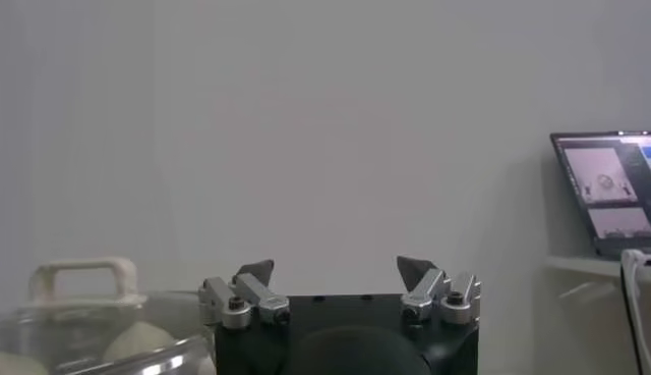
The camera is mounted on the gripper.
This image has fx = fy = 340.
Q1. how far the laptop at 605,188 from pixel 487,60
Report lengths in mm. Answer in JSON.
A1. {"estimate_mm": 334}

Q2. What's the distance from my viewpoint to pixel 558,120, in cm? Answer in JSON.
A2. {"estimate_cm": 69.6}

